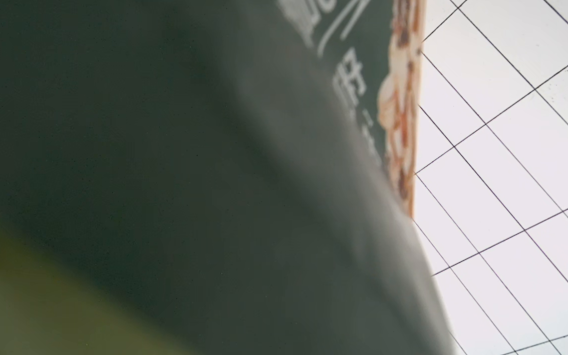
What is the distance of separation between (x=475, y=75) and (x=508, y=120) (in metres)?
0.085

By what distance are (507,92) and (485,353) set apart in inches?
18.34

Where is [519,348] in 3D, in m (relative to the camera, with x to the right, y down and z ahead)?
(0.429, 0.286, 0.662)

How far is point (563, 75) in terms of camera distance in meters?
0.502

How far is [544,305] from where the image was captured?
0.618 metres

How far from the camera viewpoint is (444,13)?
21.26 inches

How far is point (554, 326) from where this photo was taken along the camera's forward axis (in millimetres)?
622

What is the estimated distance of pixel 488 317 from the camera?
2.187ft

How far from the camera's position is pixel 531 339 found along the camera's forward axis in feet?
2.120

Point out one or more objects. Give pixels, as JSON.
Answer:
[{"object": "pouch", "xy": [168, 97]}]

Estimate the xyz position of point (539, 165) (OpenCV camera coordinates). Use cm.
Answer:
(41.0, -2.2, 55.3)

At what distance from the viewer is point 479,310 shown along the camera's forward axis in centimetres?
67.1

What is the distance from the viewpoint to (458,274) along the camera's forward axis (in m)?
0.667
